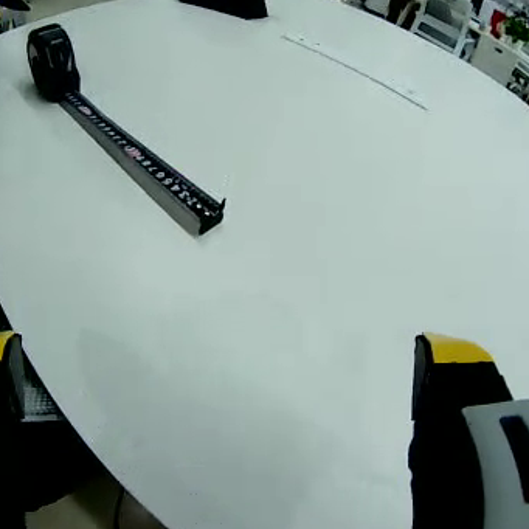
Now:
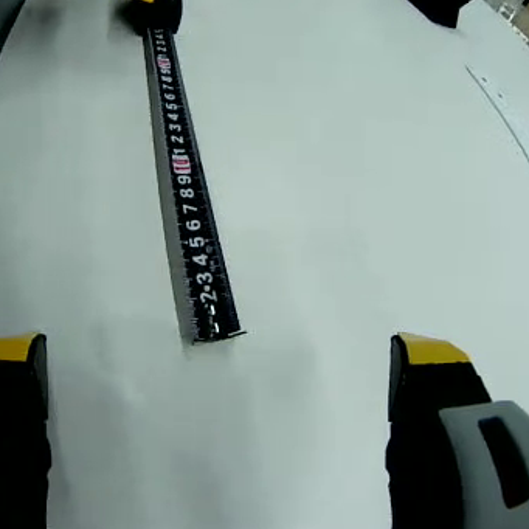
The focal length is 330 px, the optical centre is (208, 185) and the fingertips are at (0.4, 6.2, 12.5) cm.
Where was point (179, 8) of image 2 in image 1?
[76, 74]
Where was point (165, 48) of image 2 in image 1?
[79, 102]
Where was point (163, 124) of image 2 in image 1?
[109, 139]
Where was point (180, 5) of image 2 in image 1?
[77, 72]
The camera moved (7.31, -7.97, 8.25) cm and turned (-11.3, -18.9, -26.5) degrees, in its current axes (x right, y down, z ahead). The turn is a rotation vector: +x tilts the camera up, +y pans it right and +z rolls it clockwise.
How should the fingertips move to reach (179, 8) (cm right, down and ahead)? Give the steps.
Match in image 1: (76, 74)
Lens distortion: too large to triangulate
Depth by eye: about 26.2 cm
Right of the camera: about -2.6 cm
Down from the camera: about -15.8 cm
From the fingertips = (right, down, depth) - fingertips = (-2.6, -15.8, 26.2) - (0.4, 6.2, 12.5) = (-3.0, -22.0, 13.7) cm
Between the fingers? no
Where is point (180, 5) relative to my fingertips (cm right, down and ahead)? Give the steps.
Match in image 1: (77, 72)
Lens distortion: too large to triangulate
Depth by eye: about 26.2 cm
Right of the camera: about -2.5 cm
Down from the camera: about -16.1 cm
From the fingertips = (right, down, depth) - fingertips = (-2.5, -16.1, 26.2) - (0.4, 6.2, 12.5) = (-2.9, -22.3, 13.7) cm
Between the fingers? no
